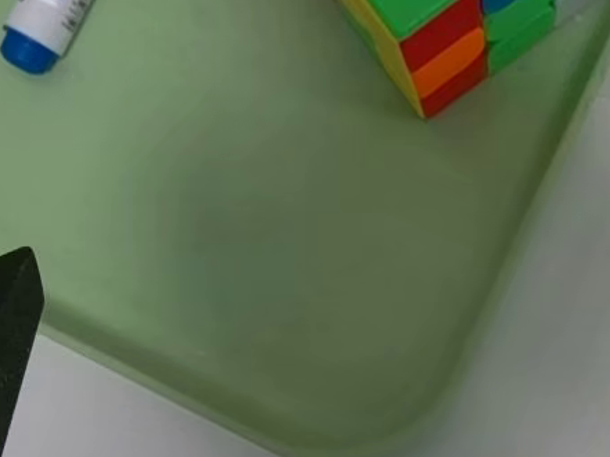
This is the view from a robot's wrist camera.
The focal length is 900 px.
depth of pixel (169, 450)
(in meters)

0.229m

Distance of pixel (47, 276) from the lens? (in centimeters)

24.1cm

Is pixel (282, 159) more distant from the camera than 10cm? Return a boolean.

true

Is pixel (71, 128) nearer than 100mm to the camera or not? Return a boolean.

false

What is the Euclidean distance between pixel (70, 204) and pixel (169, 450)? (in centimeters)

7.1cm

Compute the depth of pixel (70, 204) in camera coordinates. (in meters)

0.243m

